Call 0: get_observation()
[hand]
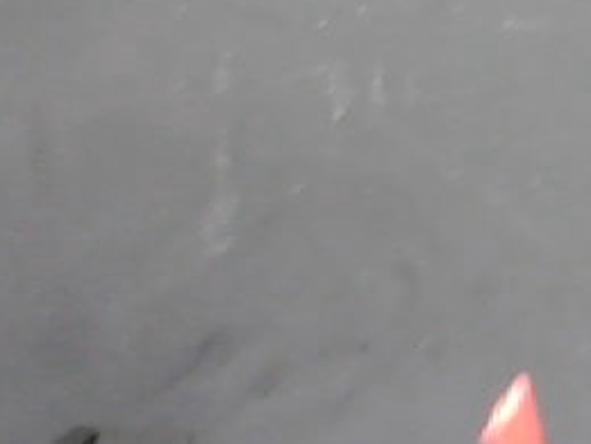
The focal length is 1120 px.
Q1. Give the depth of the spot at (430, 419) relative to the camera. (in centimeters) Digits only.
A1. 25.1

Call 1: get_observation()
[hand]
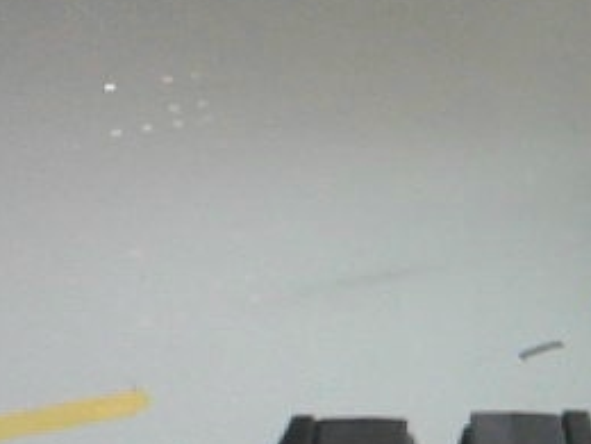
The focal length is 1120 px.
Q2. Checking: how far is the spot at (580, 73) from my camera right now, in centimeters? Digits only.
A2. 207.0

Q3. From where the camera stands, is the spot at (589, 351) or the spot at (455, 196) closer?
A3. spot at (589, 351)

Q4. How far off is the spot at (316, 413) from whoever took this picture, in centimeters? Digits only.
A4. 141.8

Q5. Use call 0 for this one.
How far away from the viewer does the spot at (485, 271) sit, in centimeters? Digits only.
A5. 27.1

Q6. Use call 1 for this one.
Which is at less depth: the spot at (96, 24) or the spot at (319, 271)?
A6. spot at (319, 271)

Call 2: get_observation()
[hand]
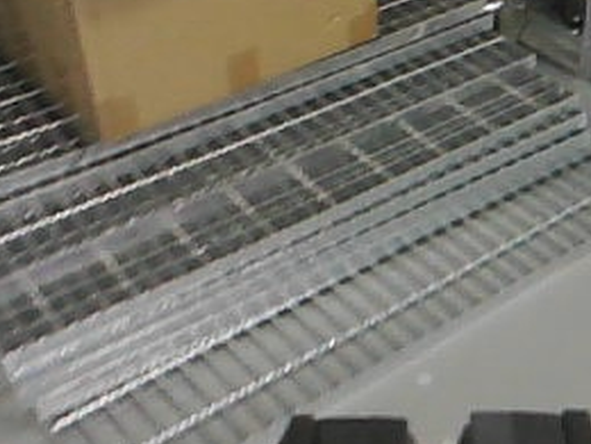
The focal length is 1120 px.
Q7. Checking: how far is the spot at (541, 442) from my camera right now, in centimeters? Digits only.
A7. 10.4

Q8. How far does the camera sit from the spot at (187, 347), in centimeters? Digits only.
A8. 150.5

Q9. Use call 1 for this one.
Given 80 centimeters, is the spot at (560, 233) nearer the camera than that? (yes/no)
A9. no

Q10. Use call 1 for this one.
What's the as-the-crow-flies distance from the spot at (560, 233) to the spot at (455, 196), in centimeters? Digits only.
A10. 18.8

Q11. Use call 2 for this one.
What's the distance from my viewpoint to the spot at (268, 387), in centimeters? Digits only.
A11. 149.6

